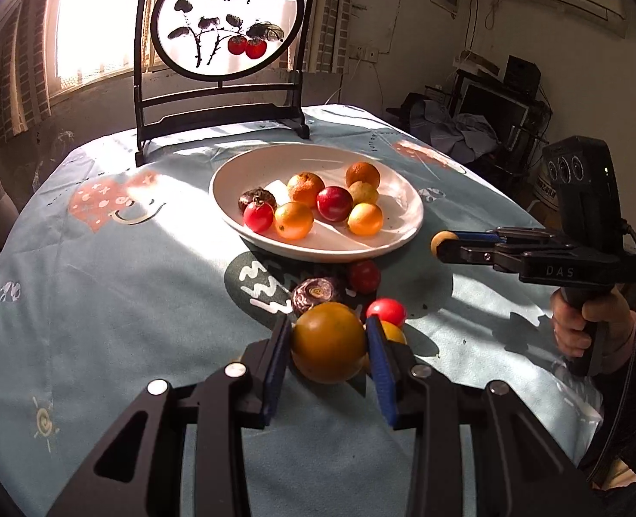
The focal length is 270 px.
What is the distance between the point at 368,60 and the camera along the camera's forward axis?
3.532 feet

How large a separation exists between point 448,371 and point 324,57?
44.75 inches

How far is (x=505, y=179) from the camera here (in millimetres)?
887

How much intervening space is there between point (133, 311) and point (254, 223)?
141mm

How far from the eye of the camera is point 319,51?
81.9cm

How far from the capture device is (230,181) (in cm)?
30.9

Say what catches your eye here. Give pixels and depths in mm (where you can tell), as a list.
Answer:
- tabletop (112, 316): 174 mm
- dark brown wrinkled fruit (314, 293): 206 mm
- shiny red ball-shaped fruit (387, 310): 195 mm
- yellow-orange fruit (392, 332)
- wide white ceramic plate (407, 195): 332 mm
- round painted screen (222, 23)

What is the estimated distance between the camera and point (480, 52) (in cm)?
104.3

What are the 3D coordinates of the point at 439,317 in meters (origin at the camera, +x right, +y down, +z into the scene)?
(0.112, 0.055, 0.222)

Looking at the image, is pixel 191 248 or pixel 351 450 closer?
pixel 351 450

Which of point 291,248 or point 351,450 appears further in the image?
point 291,248

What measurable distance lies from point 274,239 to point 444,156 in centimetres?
51.8

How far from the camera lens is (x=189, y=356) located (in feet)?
0.554

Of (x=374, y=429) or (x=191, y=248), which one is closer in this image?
(x=374, y=429)

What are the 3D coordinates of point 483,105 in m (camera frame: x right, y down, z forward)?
(0.960, -0.889, 1.125)

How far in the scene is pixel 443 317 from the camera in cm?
22.3

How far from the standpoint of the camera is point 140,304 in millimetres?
189

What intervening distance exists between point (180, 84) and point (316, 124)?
70.5 centimetres
